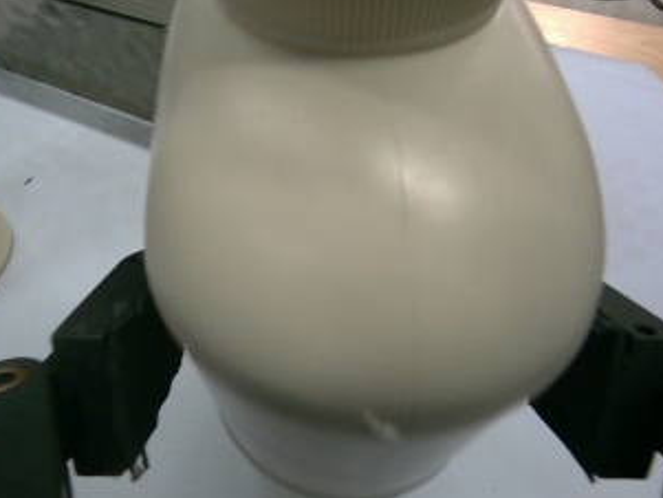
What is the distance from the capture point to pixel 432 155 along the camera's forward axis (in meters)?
0.062

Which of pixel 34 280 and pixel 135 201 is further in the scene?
pixel 135 201

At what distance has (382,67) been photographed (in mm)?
65

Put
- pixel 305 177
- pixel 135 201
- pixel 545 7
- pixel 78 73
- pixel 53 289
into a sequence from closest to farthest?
pixel 305 177
pixel 53 289
pixel 135 201
pixel 78 73
pixel 545 7

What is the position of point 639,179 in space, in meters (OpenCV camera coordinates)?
(0.178, -0.040, 0.289)

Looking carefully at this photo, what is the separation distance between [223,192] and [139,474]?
172 mm

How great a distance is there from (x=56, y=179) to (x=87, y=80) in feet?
0.233

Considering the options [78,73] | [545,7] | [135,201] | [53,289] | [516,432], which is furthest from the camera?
[545,7]

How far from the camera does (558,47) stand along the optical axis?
14.47 inches

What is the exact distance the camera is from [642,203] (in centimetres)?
27.8

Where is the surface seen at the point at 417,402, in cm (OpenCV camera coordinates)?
(1.0, 1.8, 5.7)

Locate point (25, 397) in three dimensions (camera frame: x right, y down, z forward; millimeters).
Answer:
(-39, 19, 58)

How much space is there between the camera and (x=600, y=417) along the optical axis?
0.247 feet

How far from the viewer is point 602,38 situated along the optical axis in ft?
1.321

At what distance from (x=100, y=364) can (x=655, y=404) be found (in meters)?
0.081

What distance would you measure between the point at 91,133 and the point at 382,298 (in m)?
0.304

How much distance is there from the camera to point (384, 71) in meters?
0.065

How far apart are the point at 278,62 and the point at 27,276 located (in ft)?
0.772

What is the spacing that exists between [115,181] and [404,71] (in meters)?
0.255

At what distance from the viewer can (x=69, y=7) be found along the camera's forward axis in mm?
251

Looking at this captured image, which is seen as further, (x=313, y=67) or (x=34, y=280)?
(x=34, y=280)

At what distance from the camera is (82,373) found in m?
0.065

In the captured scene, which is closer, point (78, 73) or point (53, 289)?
point (53, 289)
